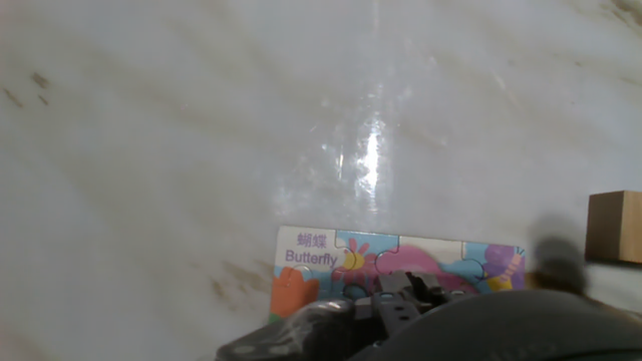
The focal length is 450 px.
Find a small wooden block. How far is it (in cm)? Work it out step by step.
Location: (614, 232)
Edges: (613, 193), (613, 260)
Apparent size = 260 − 193 = 67 px
Physical size ≈ 3.0 cm
Depth = focal length × physical size / apparent size = 450 × 3.0 / 67 = 20.1 cm
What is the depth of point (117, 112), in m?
0.236
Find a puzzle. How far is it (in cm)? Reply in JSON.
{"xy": [331, 261], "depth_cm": 22.3}
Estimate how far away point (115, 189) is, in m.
0.232
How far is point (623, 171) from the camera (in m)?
0.223
